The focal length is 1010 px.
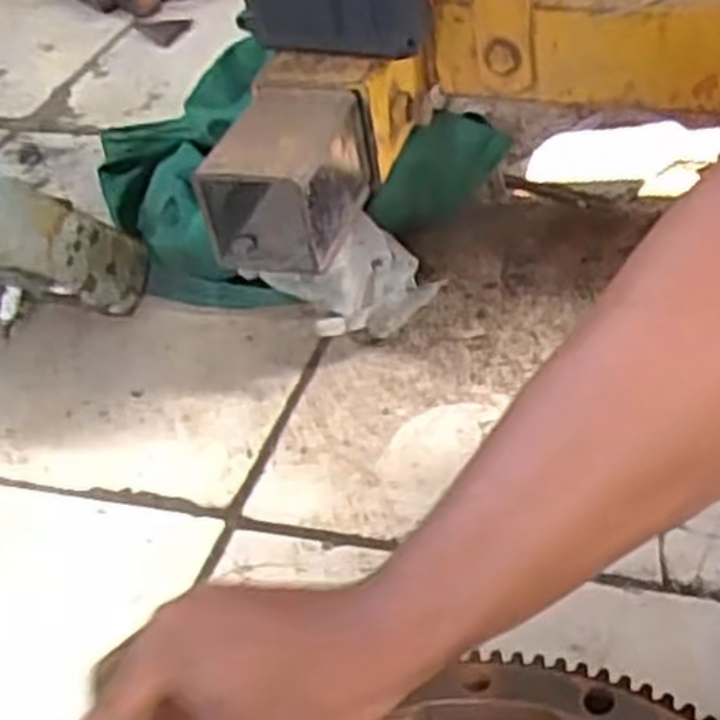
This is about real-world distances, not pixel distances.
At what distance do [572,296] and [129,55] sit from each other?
60.9 centimetres

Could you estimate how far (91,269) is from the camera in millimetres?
663

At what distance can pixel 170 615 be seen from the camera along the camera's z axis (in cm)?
39.2

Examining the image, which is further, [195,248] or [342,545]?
[195,248]

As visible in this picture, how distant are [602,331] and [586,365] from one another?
0.013 metres

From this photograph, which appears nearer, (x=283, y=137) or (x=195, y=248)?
(x=283, y=137)

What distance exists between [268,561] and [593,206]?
1.236 ft

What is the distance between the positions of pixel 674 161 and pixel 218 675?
0.575 metres

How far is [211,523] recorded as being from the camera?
57.2 cm

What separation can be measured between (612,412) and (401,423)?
289 mm

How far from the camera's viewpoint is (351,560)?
1.764 feet

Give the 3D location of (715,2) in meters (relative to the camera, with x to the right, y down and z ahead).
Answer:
(0.212, -0.214, 0.594)

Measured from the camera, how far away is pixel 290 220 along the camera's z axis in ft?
1.916

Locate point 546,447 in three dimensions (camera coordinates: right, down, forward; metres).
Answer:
(0.064, 0.030, 0.342)

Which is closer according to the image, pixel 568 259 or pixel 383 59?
pixel 383 59

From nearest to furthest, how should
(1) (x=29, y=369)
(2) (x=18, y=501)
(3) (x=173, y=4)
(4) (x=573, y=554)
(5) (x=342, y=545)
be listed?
(4) (x=573, y=554), (5) (x=342, y=545), (2) (x=18, y=501), (1) (x=29, y=369), (3) (x=173, y=4)

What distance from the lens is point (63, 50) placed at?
1084mm

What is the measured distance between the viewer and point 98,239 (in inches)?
26.03

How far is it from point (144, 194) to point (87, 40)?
365 mm

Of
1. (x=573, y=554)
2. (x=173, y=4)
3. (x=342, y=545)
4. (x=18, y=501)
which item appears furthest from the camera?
(x=173, y=4)

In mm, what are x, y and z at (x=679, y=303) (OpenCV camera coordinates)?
(102, -18, 316)

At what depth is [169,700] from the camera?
0.379 meters

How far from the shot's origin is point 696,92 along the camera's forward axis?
632 millimetres
